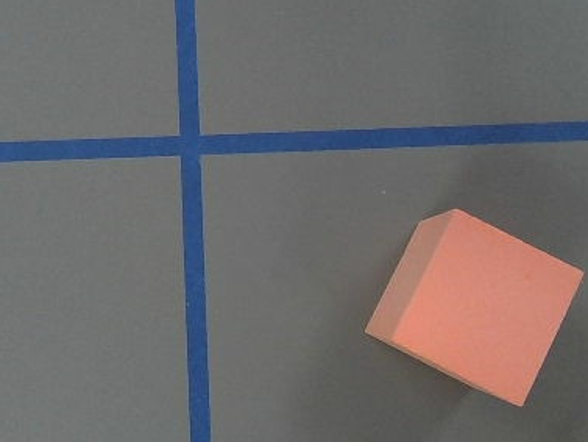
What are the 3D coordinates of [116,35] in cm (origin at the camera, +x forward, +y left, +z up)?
(36.2, 9.0, 9.4)

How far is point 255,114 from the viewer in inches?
14.35

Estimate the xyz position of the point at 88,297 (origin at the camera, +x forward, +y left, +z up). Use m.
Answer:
(0.350, 0.101, -0.038)

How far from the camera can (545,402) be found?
365 mm

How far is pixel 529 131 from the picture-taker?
37.6 cm

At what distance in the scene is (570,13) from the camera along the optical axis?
1.253ft

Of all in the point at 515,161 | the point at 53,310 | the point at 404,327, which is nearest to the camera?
the point at 404,327

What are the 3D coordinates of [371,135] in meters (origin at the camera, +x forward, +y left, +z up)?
(0.369, -0.039, 0.043)

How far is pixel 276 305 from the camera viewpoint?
35.8 cm

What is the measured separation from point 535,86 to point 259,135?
5.61 inches

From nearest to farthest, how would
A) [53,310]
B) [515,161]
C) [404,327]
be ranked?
[404,327]
[53,310]
[515,161]

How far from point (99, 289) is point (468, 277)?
0.573 feet

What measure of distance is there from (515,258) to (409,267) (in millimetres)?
48

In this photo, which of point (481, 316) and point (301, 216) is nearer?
point (481, 316)

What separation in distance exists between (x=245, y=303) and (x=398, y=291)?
7.6 cm

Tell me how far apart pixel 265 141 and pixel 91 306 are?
0.392 ft

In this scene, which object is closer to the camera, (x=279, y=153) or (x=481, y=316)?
(x=481, y=316)

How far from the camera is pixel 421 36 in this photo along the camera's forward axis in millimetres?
375

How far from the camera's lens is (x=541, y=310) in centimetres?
30.5

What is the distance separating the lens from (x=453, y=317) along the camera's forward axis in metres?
0.30

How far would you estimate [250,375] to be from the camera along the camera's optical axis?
1.162 feet

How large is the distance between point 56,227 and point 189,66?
0.342ft

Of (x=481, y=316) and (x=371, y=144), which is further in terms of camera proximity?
(x=371, y=144)
